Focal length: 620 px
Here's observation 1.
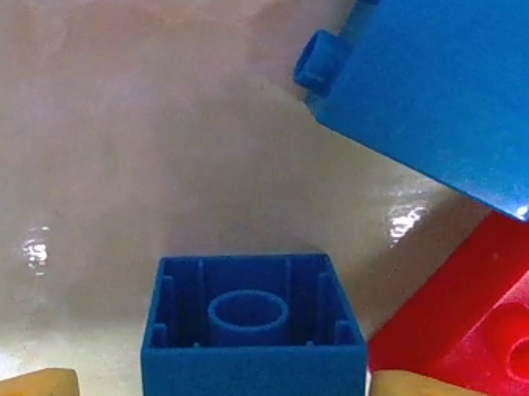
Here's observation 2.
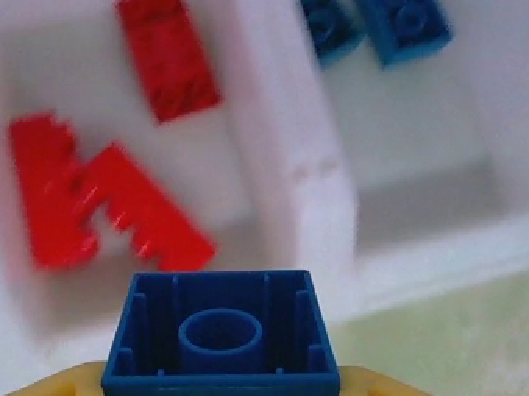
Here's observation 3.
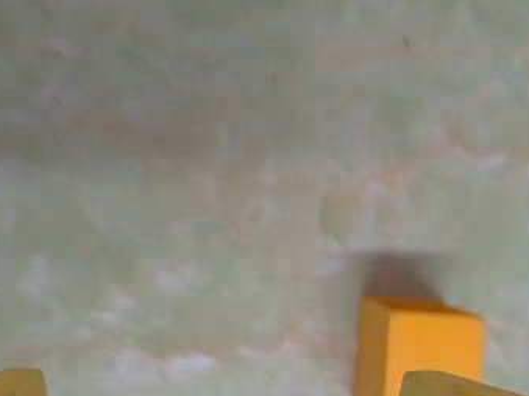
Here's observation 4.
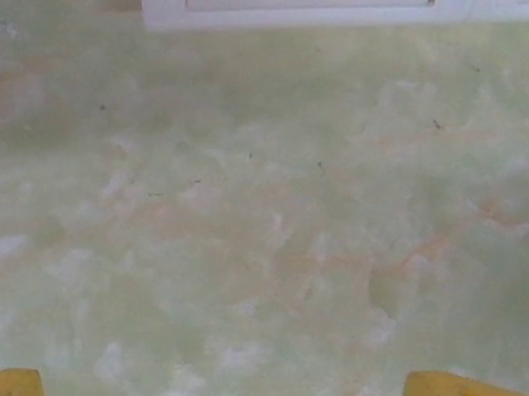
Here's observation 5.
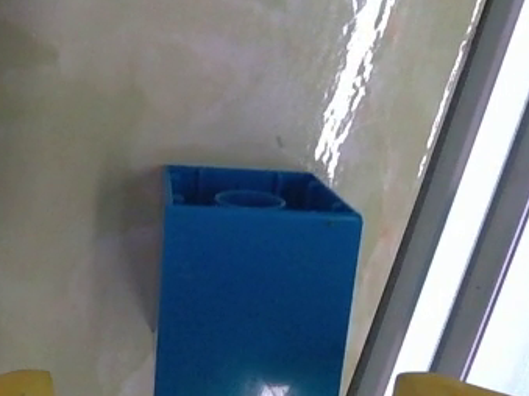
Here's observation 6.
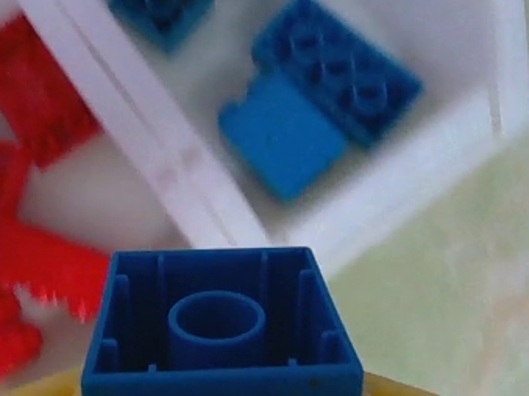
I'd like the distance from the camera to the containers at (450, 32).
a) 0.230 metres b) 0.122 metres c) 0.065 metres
a
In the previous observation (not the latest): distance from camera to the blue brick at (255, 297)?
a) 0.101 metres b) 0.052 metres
a
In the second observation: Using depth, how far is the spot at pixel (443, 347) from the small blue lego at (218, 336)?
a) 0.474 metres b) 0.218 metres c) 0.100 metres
b
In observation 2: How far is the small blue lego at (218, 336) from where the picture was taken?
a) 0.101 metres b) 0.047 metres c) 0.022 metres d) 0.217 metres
a
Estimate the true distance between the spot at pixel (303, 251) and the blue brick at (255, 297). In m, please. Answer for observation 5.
0.011 metres
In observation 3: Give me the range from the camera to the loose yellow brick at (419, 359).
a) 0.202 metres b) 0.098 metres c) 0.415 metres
a
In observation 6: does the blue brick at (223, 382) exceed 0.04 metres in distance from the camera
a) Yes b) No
a
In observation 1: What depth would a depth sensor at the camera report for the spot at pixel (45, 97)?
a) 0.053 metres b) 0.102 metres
b
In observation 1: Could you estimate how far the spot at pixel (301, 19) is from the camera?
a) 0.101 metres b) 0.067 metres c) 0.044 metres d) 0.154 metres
a
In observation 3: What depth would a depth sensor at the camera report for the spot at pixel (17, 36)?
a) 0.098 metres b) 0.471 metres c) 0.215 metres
c
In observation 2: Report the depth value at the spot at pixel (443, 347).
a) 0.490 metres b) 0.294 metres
b
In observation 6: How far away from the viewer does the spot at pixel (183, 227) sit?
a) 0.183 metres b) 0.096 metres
a
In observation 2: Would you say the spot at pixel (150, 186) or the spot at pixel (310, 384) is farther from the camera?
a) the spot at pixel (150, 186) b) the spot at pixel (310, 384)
a
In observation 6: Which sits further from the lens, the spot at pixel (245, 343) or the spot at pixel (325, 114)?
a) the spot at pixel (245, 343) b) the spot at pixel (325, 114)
b
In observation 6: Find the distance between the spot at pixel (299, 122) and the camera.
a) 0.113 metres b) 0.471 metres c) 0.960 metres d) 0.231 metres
d
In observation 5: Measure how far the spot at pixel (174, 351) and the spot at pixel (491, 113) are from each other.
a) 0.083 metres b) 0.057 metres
a
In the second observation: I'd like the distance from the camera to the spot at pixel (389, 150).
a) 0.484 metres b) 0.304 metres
b
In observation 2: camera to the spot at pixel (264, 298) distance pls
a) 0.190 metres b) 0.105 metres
b
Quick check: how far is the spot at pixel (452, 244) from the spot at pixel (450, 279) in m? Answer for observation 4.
0.015 metres
